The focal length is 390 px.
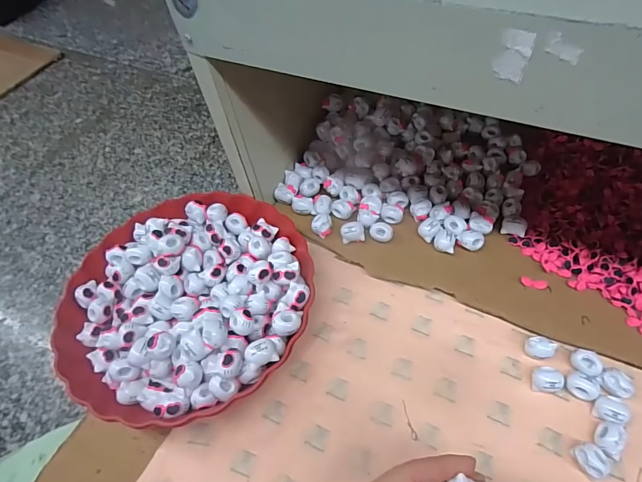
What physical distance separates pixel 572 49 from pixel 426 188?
265mm

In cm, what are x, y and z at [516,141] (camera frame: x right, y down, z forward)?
(24.9, -12.7, 47.7)

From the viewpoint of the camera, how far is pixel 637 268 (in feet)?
1.178

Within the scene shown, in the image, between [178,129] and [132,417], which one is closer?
[132,417]

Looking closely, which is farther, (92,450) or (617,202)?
(617,202)

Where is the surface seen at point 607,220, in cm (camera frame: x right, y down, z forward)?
(30.5, -2.1, 39.3)

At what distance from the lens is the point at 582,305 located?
0.358m

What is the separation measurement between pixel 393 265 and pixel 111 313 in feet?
0.933

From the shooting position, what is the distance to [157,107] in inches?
25.57

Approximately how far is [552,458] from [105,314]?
0.415m

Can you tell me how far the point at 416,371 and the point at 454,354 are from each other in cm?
4.1

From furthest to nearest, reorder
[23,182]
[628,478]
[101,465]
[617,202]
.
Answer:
[23,182] → [617,202] → [101,465] → [628,478]

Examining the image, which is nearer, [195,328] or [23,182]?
[195,328]

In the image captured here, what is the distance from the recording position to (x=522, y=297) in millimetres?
373

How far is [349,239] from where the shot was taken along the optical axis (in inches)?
16.66

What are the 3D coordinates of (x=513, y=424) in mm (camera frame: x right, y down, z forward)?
(165, 157, 322)

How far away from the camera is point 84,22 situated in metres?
0.842

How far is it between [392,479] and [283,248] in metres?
0.236

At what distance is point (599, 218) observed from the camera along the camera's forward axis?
0.396 meters

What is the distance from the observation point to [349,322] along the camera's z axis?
15.52 inches

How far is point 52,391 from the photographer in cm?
39.6

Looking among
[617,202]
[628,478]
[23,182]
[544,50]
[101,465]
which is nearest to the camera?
[544,50]

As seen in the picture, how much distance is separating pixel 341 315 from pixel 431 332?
0.092 meters
